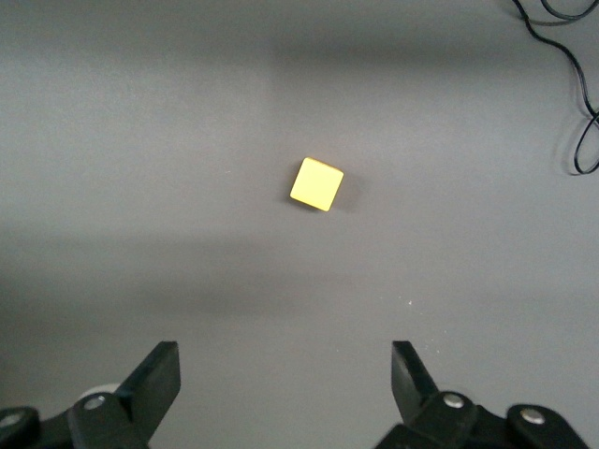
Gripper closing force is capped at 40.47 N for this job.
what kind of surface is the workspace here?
It's a plain, smooth grey surface with a few soft shadows on it.

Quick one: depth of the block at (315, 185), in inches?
17.0

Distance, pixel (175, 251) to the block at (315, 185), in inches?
8.8

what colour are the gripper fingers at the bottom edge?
Black

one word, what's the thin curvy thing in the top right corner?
Cable

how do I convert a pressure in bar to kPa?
Multiply the value in bar by 100 to get kPa.

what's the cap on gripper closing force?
40.47 N

